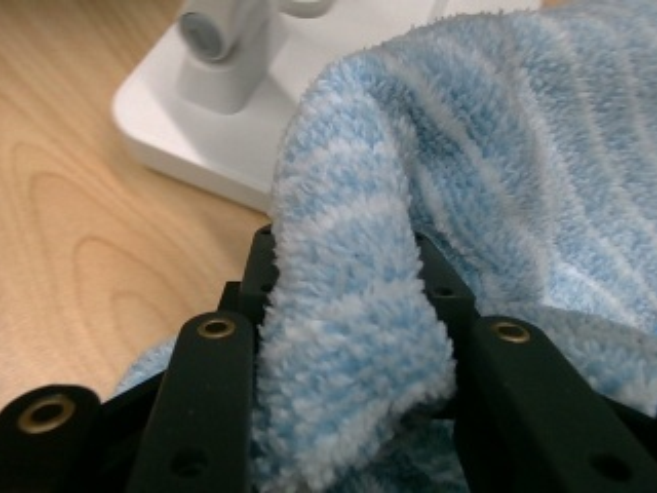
camera depth of the point at (577, 185) - 14 centimeters.
depth at the point at (393, 276) - 8 centimeters.
camera range to the point at (641, 161) - 14 centimeters.
depth reading for the point at (189, 153) - 14 centimeters.
the point at (641, 161) to the point at (393, 276) dist - 11 centimeters.
the point at (594, 196) depth from viewpoint - 14 centimeters.
sensor-to-point at (582, 144) distance - 13 centimeters.
